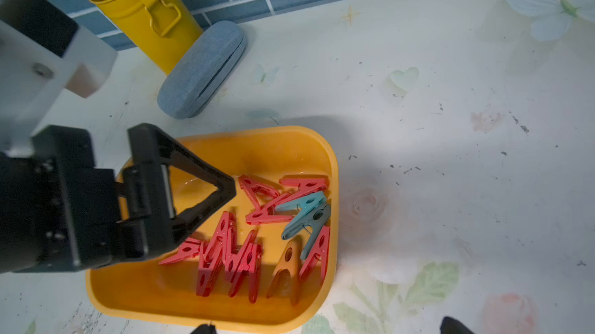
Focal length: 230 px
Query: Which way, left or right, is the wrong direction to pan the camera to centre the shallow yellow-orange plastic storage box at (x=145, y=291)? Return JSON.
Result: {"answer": "right"}
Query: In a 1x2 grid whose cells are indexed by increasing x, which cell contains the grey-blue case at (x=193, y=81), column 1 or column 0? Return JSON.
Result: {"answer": "column 0"}
